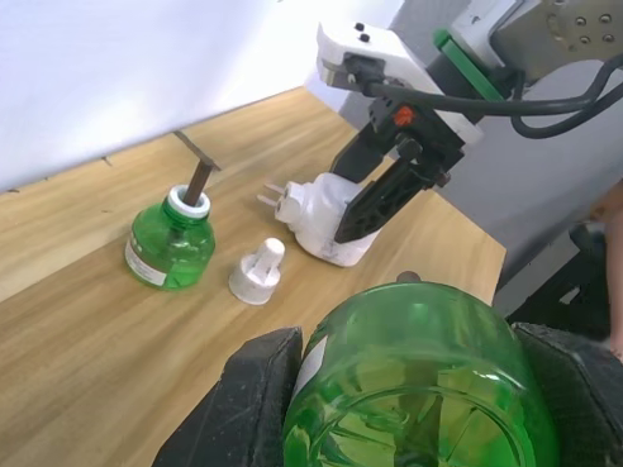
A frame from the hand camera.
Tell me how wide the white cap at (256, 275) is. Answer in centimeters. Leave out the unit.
2.4

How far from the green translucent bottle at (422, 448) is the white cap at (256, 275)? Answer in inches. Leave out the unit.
9.1

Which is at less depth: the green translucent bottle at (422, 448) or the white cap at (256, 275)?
green translucent bottle

